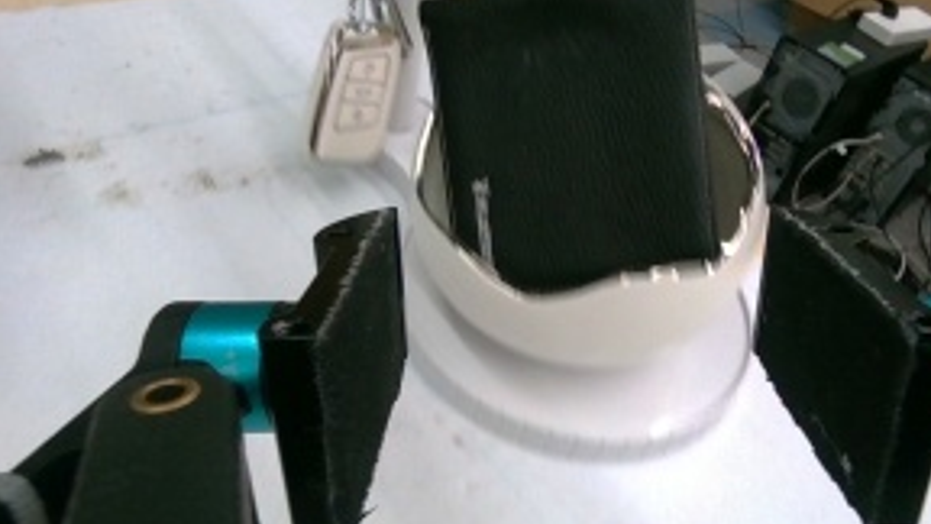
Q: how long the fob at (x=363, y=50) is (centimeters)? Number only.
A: 7
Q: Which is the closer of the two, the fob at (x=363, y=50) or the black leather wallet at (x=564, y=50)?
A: black leather wallet
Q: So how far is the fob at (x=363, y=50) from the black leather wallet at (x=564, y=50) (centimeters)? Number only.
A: 12
